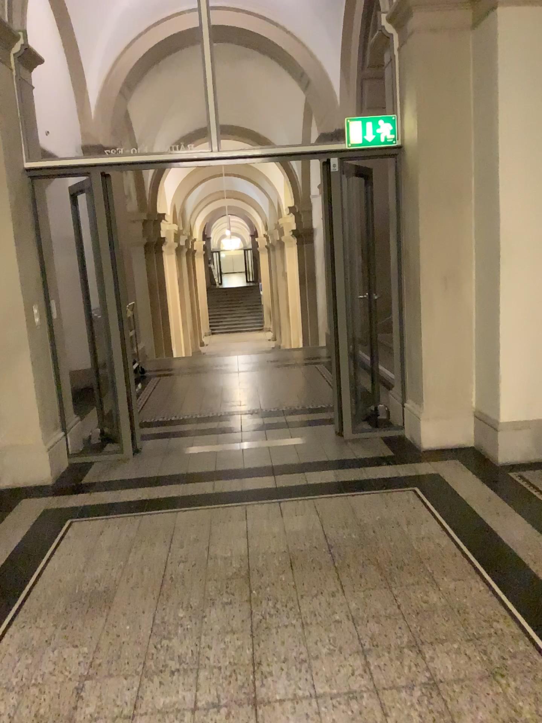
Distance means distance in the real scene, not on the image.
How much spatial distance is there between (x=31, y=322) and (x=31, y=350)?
7.6 inches

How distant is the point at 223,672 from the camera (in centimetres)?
213

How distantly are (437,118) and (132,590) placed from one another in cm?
340

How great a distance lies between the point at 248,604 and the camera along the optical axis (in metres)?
2.53

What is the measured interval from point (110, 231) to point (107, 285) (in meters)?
0.40

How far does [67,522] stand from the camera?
3.49 metres

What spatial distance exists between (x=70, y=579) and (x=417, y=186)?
10.5ft

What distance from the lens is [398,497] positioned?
354cm

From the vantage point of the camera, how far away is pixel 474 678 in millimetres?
2023

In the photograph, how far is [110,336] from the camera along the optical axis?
4473 millimetres

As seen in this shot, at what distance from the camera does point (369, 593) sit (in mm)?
2557

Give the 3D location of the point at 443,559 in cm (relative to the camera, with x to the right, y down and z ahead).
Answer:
(79, 93, 279)

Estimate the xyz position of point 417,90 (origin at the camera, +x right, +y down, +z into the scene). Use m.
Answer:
(0.96, -1.77, 3.95)

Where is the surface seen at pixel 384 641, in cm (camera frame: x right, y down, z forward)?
(42, 105, 224)

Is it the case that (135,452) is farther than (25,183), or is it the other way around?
(135,452)

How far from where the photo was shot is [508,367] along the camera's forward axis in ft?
12.5

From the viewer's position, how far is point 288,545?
3.04 metres

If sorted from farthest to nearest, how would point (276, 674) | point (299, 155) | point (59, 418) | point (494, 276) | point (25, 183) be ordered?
point (59, 418) → point (299, 155) → point (25, 183) → point (494, 276) → point (276, 674)

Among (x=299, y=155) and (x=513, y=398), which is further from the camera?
(x=299, y=155)

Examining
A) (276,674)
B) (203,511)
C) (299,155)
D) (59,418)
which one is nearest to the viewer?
(276,674)

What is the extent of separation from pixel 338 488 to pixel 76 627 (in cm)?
179

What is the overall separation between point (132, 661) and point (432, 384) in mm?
2863
